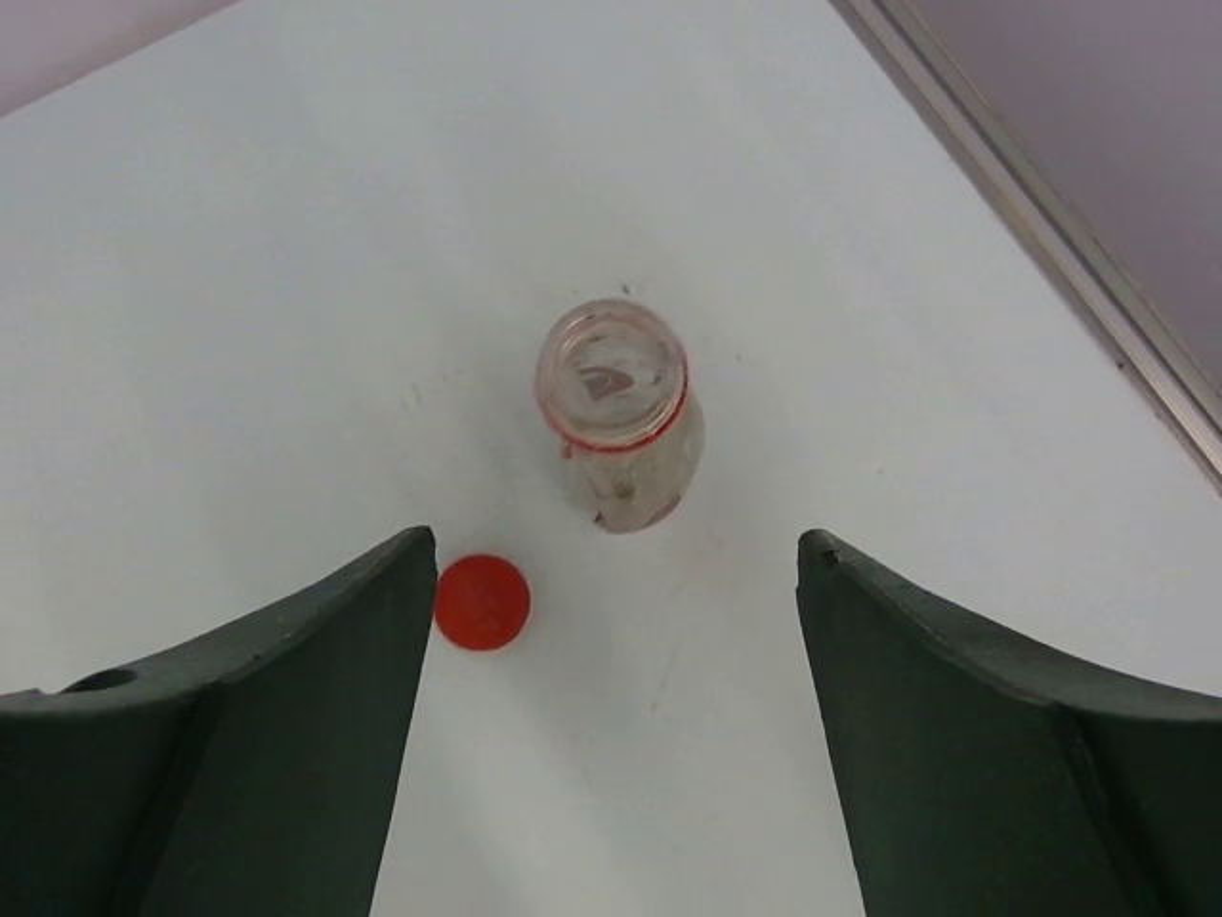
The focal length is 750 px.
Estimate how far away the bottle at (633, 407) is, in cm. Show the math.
Actual span ≈ 3.6 cm
Endpoints: (561, 439), (687, 384)
Span in pixels = √((687 - 561)² + (439 - 384)²) = 137 px
Depth = focal length · actual span / span in pixels = 750 · 3.6 / 137 = 19.7 cm
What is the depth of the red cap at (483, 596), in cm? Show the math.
Actual span ≈ 3.9 cm
Endpoints: (483, 554), (483, 650)
Span in pixels = 650 - 554 = 96 px
Depth = focal length · actual span / span in pixels = 750 · 3.9 / 96 = 30.5 cm
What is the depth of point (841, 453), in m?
0.328
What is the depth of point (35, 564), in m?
0.317
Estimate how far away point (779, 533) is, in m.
0.321
